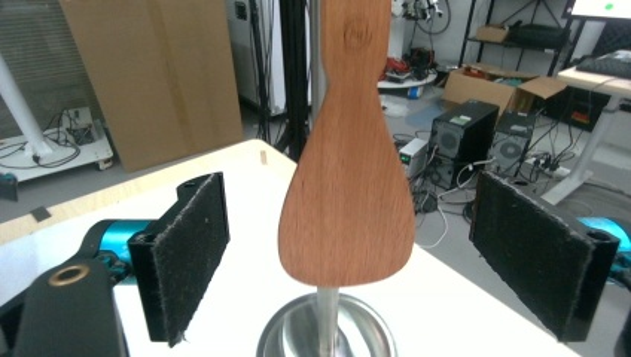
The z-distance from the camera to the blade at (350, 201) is 0.5 feet.
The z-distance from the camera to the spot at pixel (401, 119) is 8.1 feet.
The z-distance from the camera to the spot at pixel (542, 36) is 7.5 feet.
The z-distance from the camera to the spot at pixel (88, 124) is 6.5 feet.
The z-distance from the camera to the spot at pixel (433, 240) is 4.7 feet.
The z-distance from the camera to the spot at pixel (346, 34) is 0.4 feet.
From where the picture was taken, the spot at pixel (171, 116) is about 6.1 feet away.
